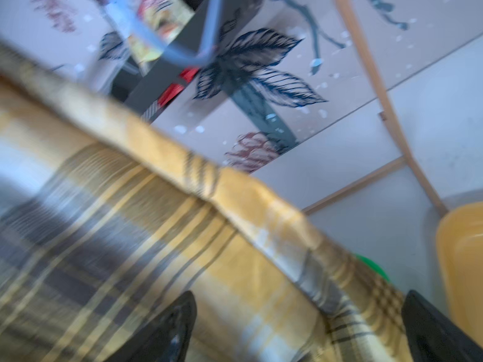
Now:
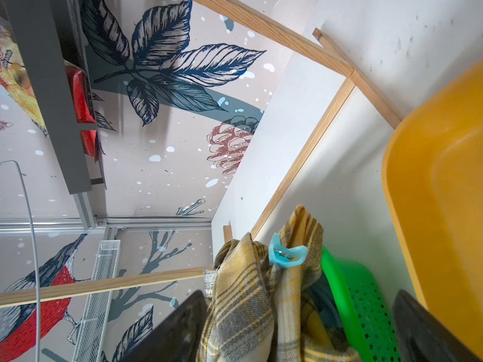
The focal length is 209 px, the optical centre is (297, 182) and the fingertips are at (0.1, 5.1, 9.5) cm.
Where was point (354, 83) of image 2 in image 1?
[407, 163]
